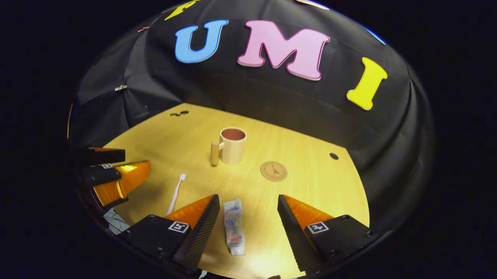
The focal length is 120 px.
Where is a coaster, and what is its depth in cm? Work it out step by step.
Position in the image: (273, 171)
Opposite edges: (260, 167), (287, 175)
Size in the image = sqrt((287 - 260)^2 + (175 - 167)^2) = 28 px
Real size ≈ 8.8 cm
Distance from the camera = focal length * real size / size in the image = 120 * 8.8 / 28 = 37.7 cm
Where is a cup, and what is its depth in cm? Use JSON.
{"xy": [232, 145], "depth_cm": 34.5}
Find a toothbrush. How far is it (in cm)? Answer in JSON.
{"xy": [175, 193], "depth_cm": 25.0}
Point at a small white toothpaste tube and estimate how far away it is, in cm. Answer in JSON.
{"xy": [234, 226], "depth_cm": 19.7}
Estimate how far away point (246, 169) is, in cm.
36.7
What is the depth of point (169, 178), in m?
0.285
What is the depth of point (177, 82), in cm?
62.5
